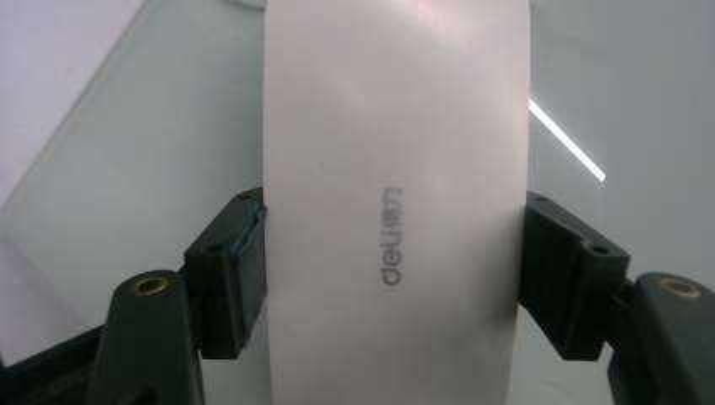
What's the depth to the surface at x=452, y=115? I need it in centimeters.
8.7
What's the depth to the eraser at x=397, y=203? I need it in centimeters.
8.7
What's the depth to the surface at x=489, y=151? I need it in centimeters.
8.7
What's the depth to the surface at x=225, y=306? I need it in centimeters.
7.0
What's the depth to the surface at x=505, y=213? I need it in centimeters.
8.7
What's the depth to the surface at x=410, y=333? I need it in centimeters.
8.8
